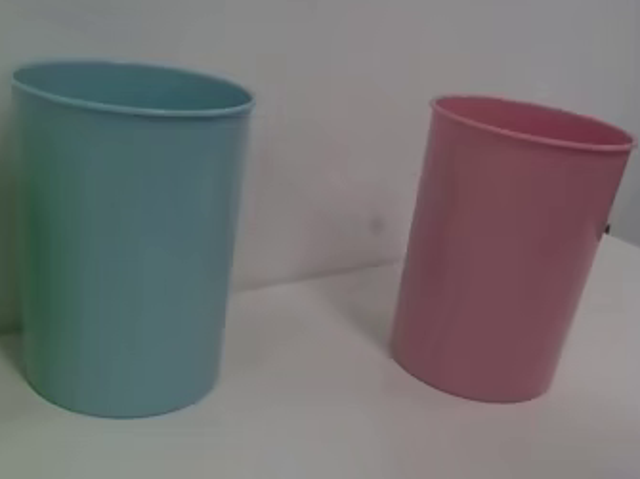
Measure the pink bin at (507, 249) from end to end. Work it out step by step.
Real span ≈ 26.9 cm
Opposite edges: (471, 400), (536, 106)
Span in pixels = √((536 - 471)² + (400 - 106)²) = 301 px
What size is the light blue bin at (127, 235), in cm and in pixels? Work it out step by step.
Real span ≈ 27.1 cm
Opposite edges: (132, 63), (132, 416)
Span in pixels = 416 - 63 = 353 px
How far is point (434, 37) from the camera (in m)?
0.749
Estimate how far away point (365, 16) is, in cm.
69.1
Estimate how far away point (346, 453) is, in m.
0.535
